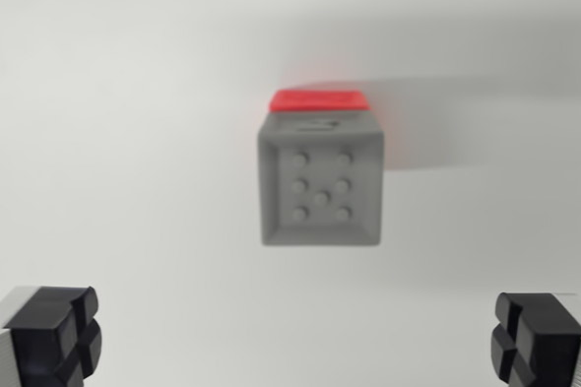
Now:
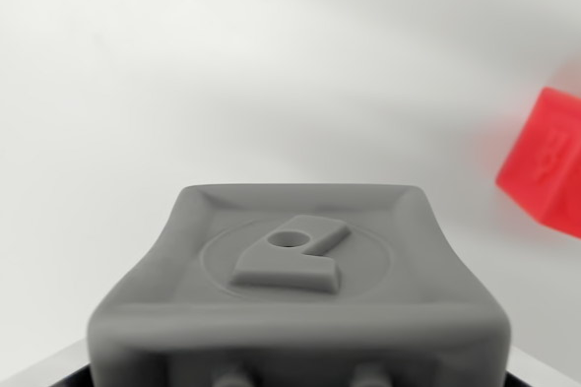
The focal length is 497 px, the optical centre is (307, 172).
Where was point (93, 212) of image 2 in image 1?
[4, 287]
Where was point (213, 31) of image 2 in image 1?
[27, 133]
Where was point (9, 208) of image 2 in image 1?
out of view
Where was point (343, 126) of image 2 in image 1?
[147, 168]
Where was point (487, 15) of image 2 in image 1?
[211, 54]
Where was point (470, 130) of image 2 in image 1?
[239, 139]
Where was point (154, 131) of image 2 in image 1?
[19, 217]
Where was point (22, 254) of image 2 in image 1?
out of view
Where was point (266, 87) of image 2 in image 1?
[81, 159]
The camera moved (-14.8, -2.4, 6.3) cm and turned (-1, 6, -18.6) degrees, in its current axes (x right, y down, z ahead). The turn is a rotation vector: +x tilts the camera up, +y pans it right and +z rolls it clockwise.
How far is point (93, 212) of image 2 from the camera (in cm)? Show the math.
Same point in image 1: (4, 287)
Lens distortion: small
With the camera's turn undone = (4, 287) rotated by (1, -6, 18.6) degrees = (-93, 168)
Disparity in x = -93 − 93 = -186 px
Pixels from centre = -93 − 307 = -400 px
Depth = (focal length × move right − pixels from centre × move ahead) ÷ disparity = (497 × (-14.8) − (-400) × 6.3) ÷ (-186) = (-7355.6 − (-2520)) ÷ (-186) = -4835.6 ÷ (-186) = 26.0 cm
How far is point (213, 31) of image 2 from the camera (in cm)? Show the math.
Same point in image 1: (27, 133)
Lens distortion: small
With the camera's turn undone = (27, 133) rotated by (1, -6, 18.6) degrees = (-15, 19)
Disparity in x = -15 − 213 = -228 px
Pixels from centre = -15 − 307 = -322 px
Depth = (focal length × move right − pixels from centre × move ahead) ÷ disparity = (497 × (-14.8) − (-322) × 6.3) ÷ (-228) = (-7355.6 − (-2028.6)) ÷ (-228) = -5327 ÷ (-228) = 23.4 cm
